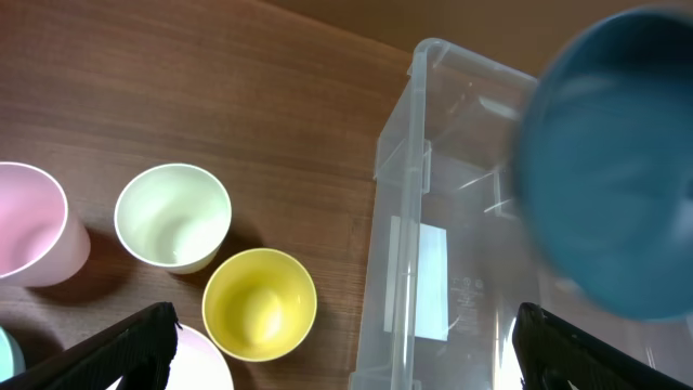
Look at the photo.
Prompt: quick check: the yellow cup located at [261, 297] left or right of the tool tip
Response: left

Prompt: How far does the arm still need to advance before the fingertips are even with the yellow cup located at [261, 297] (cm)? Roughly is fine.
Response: approx. 17 centimetres

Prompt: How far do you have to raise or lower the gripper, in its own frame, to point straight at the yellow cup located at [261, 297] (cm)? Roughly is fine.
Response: 15 centimetres down

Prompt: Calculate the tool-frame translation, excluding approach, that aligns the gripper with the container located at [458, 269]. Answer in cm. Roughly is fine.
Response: 12 centimetres right, 17 centimetres down

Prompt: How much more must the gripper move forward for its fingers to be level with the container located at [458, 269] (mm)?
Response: approx. 245 millimetres

